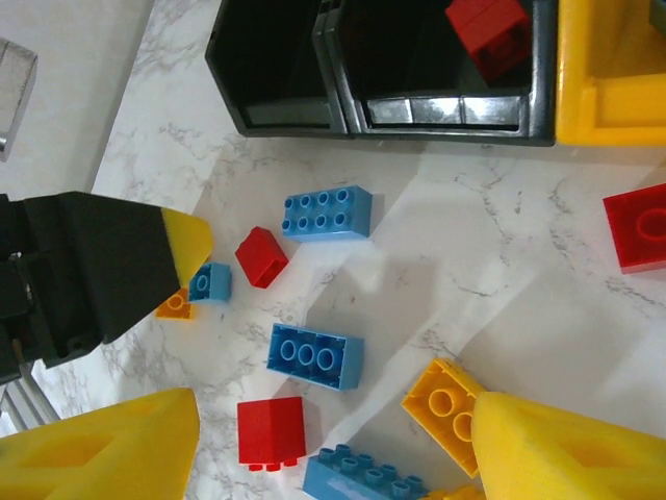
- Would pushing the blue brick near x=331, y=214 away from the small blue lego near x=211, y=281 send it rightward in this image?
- yes
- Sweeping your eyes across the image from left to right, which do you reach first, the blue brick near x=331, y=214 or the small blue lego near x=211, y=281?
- the small blue lego
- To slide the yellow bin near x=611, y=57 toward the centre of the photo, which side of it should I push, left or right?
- right
